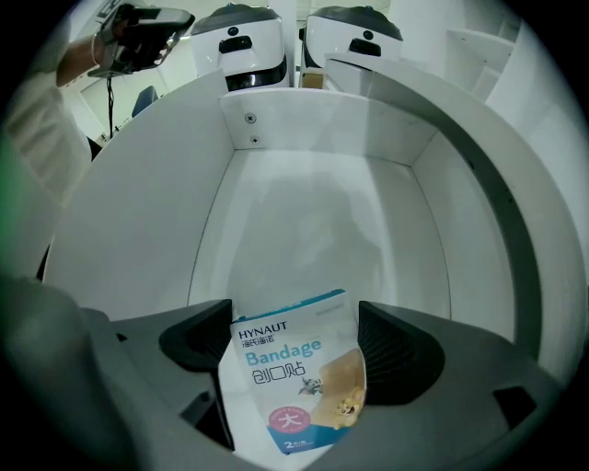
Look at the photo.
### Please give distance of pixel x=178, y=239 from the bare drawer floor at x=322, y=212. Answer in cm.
Somewhere around 13.9 cm.

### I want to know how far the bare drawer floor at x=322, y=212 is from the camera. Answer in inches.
I'd estimate 5.6 in.

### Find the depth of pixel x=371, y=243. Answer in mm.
Close to 130 mm.

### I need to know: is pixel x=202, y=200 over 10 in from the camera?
no

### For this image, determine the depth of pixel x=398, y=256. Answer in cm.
About 12.5 cm.

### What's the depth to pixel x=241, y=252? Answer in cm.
About 12.7 cm from the camera.

